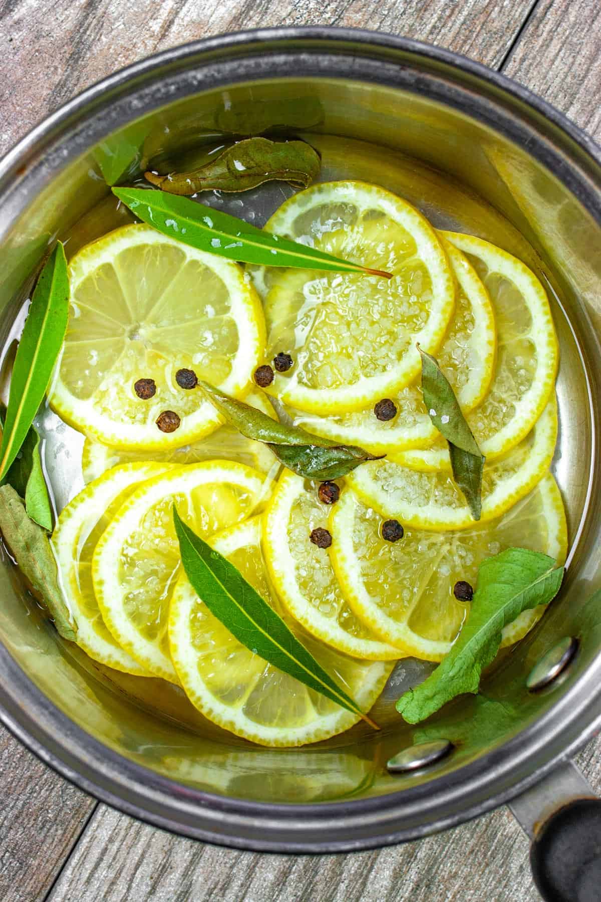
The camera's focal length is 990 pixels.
> camera to the lemon slice at (434, 568) distance pls
(in mm) Roughly is fine.
264mm.
> I want to know how far the dried bay leaf at (252, 617) is from the camera. (in mm) Roughly is fine.
Roughly 246mm.
> The green bay leaf at (226, 234) is how far from the camera, in mm? Roughly is fine.
Around 258mm.
> In the actual world, the green bay leaf at (226, 234) is how far from point (124, 258), in mm? Roughly is fine.
My estimate is 28mm.
> Calculate the distance from the curled dried leaf at (245, 169) to the pot handle rivet at (418, 756). (in mm) Roughly is fine.
Straight line: 159mm.
> how far apart the dried bay leaf at (252, 617) and the lemon slice at (434, 568)
(in mm) Roughly is fine.
About 52mm.
> how far away is the curled dried leaf at (245, 169) from the camera in this shot
(in mm) Roughly is fine.
Approximately 267mm.
